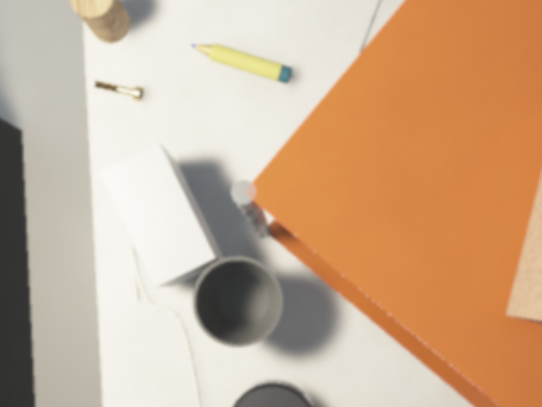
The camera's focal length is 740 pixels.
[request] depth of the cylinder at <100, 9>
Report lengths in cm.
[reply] 68.3 cm.
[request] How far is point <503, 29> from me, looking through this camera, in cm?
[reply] 42.4 cm.
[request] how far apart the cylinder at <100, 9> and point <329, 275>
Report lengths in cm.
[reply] 32.6 cm.
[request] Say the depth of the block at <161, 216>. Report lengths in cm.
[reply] 64.3 cm.
